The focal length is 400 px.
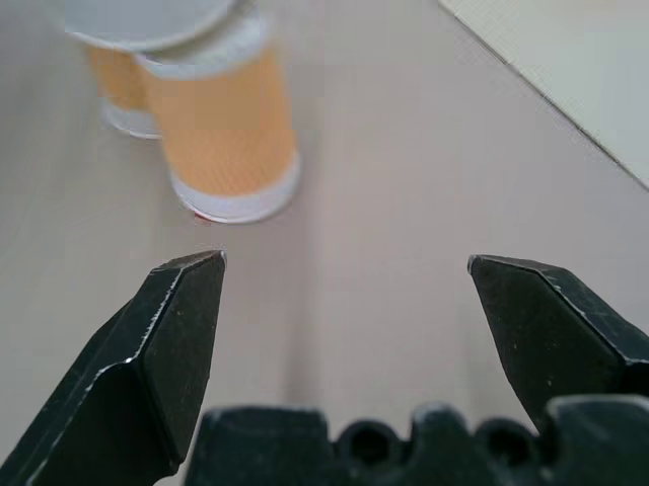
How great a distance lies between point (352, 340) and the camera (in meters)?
0.176

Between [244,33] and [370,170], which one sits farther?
[370,170]

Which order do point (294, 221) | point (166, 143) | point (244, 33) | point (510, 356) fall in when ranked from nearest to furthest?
point (510, 356), point (244, 33), point (166, 143), point (294, 221)

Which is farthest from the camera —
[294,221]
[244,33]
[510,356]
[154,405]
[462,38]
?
[462,38]

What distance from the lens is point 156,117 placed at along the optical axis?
0.548ft

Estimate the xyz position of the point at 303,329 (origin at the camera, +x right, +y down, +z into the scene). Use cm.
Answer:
(-0.8, 3.9, 17.8)

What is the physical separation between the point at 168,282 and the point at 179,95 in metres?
0.104

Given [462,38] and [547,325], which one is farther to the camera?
[462,38]

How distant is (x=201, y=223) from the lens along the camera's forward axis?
0.202 meters

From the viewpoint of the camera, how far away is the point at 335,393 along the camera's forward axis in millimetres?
165

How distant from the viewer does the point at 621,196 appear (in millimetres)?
221

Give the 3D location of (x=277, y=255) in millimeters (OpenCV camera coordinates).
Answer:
(-22, 7, 196)

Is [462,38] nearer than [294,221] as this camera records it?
No

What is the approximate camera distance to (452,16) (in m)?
0.296

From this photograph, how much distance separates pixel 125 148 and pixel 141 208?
1.65 inches

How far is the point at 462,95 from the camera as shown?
0.256 m

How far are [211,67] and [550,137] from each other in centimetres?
20.1

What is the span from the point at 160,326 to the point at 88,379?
0.040 feet

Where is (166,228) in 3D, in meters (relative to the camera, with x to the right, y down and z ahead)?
(-0.077, -0.006, 0.199)

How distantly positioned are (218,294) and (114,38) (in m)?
0.103

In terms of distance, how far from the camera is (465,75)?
0.873ft

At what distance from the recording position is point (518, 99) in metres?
0.257

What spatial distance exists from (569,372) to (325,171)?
171mm
